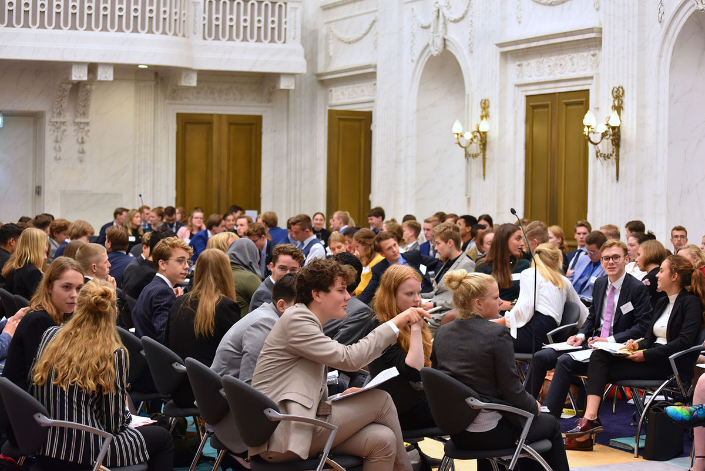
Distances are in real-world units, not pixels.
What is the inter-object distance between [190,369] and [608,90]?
7822mm

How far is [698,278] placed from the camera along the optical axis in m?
5.50

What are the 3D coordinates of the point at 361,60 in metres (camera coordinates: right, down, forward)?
(0.15, -3.08, 14.70)

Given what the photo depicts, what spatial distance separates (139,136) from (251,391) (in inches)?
500

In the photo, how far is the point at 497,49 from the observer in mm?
11875

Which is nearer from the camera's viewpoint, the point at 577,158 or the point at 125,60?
the point at 577,158

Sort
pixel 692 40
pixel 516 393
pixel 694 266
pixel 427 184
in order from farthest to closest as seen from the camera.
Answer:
1. pixel 427 184
2. pixel 692 40
3. pixel 694 266
4. pixel 516 393

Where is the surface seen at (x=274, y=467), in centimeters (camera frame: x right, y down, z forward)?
(-35, 103, 371)

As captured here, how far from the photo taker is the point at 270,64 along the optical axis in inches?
583

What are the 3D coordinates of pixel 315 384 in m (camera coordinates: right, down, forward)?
(-0.17, 0.68, 3.78)

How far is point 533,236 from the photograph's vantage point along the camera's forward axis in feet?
25.0

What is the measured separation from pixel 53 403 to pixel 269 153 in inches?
505

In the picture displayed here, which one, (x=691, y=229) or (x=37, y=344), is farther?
(x=691, y=229)

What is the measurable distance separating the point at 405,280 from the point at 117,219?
902 centimetres

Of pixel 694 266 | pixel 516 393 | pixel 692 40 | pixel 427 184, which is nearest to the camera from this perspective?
pixel 516 393

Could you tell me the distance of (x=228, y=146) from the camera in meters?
16.0

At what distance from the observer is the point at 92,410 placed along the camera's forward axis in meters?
3.66

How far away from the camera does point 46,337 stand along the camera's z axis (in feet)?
12.4

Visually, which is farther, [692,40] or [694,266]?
[692,40]

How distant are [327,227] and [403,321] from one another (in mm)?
12165

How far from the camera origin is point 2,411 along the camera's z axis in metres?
3.98

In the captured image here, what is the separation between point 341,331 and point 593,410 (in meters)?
1.87

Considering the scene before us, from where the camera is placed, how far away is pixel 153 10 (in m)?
14.0
